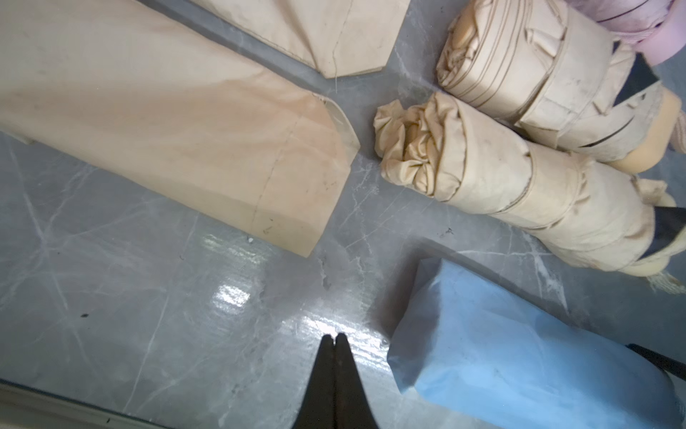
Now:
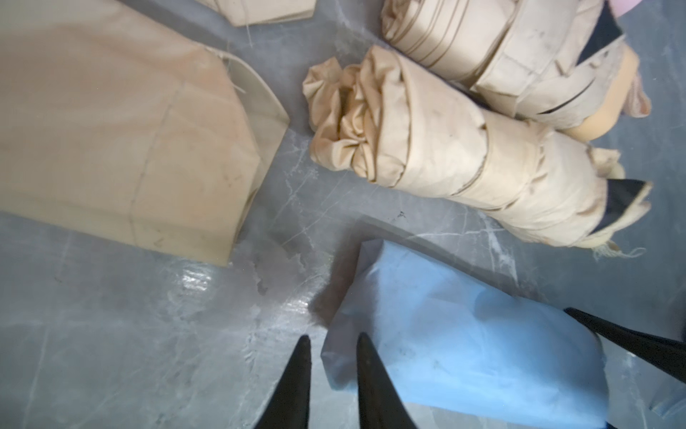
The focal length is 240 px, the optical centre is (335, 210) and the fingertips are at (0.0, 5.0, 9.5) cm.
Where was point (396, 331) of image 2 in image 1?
[458, 337]
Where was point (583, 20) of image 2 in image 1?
[617, 70]
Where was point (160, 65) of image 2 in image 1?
[285, 104]
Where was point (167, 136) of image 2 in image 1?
[288, 152]
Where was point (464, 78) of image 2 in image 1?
[509, 116]
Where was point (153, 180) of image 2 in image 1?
[275, 182]
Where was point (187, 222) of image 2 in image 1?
[293, 215]
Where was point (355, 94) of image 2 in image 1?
[420, 127]
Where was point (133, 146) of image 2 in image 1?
[265, 157]
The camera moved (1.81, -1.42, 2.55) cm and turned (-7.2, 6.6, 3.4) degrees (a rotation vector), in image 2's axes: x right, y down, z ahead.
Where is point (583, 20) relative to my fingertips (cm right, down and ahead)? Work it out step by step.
Same point in image 1: (617, 70)
Lens distortion: small
Without the rotation = (617, 70) rotated by (7.2, -6.6, -3.4) degrees = (569, 31)
Disparity in x = 569 - 583 = -14 px
Pixels from centre = 569 - 335 = 234 px
Depth = (focal length * move right - pixels from centre * move ahead) / disparity = (240 * 1.81 - 234 * 2.55) / (-14) = (434.4 - 596.7) / (-14) = -162.3 / (-14) = 11.6 cm
Right of the camera ≈ 12.0 cm
Down from the camera ≈ -8.6 cm
From the fingertips = (right, down, depth) - fingertips = (12.0, -8.6, 11.6) - (0.0, 5.0, 9.5) = (12.0, -13.6, 2.1) cm
Between the fingers? no
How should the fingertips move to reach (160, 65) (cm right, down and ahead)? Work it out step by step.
Same point in image 1: (285, 104)
Lens distortion: small
Without the rotation = (285, 104) rotated by (7.2, -6.6, -3.4) degrees = (243, 66)
Disparity in x = 243 - 160 = 83 px
Pixels from centre = 243 - 335 = -92 px
Depth = (focal length * move right - pixels from centre * move ahead) / disparity = (240 * 1.81 - (-92) * 2.55) / 83 = (434.4 - (-234.6)) / 83 = 669 / 83 = 8.1 cm
Right of the camera ≈ -5.9 cm
Down from the camera ≈ -4.6 cm
From the fingertips = (right, down, depth) - fingertips = (-5.9, -4.6, 8.1) - (0.0, 5.0, 9.5) = (-5.9, -9.6, -1.4) cm
Between the fingers? no
